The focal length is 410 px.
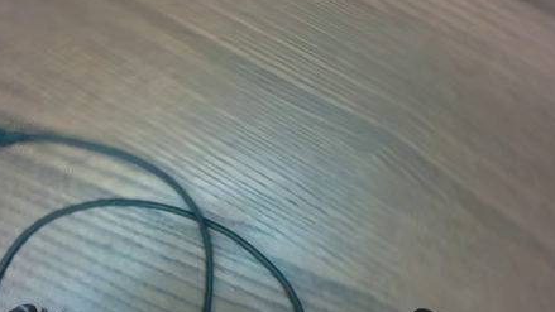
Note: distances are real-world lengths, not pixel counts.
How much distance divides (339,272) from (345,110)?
0.352ft

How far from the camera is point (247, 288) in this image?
0.245 m

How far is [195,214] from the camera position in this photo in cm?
24.5

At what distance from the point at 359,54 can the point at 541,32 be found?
0.145 m

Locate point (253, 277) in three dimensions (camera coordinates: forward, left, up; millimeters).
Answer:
(248, 15, -74)

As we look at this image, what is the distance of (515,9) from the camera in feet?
1.092

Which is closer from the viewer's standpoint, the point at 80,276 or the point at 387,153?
the point at 80,276

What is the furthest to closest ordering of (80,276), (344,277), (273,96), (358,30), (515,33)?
1. (515,33)
2. (358,30)
3. (273,96)
4. (344,277)
5. (80,276)

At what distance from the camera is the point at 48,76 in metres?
0.253

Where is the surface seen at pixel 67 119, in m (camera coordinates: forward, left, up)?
(0.248, 0.133, 0.023)

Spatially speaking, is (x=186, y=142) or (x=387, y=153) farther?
(x=387, y=153)

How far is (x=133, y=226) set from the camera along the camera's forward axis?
0.790 ft

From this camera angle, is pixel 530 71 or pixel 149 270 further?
pixel 530 71

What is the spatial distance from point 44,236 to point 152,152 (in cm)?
8.2

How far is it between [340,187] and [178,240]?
4.30 inches

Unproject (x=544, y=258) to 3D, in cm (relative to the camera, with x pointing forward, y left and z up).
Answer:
(28.8, -17.6, -6.9)

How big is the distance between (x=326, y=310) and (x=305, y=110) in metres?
0.129

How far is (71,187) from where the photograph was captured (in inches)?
9.41

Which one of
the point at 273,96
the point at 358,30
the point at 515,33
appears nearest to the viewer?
the point at 273,96

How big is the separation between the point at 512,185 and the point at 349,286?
13.6 cm

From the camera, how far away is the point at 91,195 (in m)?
0.240

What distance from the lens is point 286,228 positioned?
0.850 feet

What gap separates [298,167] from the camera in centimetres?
27.0
